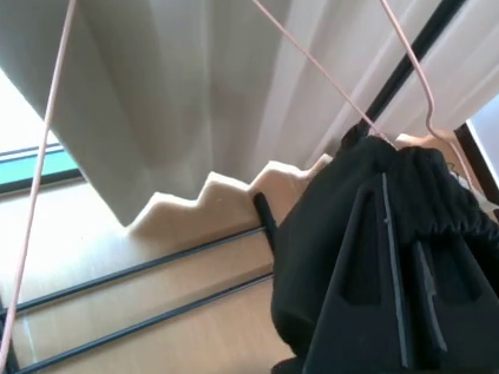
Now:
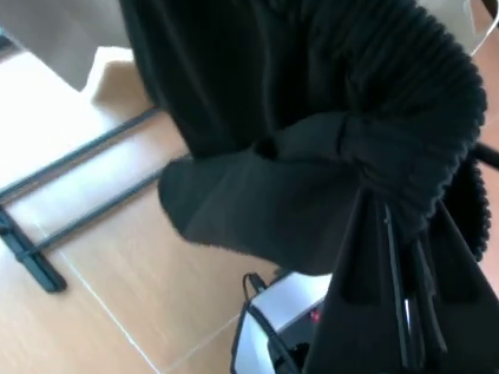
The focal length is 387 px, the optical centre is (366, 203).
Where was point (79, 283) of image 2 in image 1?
out of view
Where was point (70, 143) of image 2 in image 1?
[96, 270]
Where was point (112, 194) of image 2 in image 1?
[117, 326]
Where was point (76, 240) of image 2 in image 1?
[62, 370]
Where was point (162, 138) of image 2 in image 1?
[181, 279]
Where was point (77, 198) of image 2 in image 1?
[81, 326]
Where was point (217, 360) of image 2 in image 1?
out of view
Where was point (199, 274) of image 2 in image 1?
out of view
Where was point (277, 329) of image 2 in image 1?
out of view
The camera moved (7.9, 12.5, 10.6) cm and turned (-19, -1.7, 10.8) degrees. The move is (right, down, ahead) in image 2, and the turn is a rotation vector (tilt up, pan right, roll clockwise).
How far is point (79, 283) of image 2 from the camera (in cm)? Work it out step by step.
Match in image 1: out of view, so can't triangulate
Depth by eye ~ 102.0 cm
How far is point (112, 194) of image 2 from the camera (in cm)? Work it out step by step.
Match in image 1: (117, 326)
Lens distortion: small
Without the rotation = (117, 326) rotated by (19, 1.7, -10.8) degrees = (161, 233)
Disparity in x = 161 - 112 = 49 px
Pixels from centre = 161 - 366 = -205 px
Depth = (focal length * move right - pixels from centre * move ahead) / disparity = (387 * 7.9 - (-205) * 10.6) / 49 = (3057.3 - (-2173)) / 49 = 5230.3 / 49 = 106.7 cm
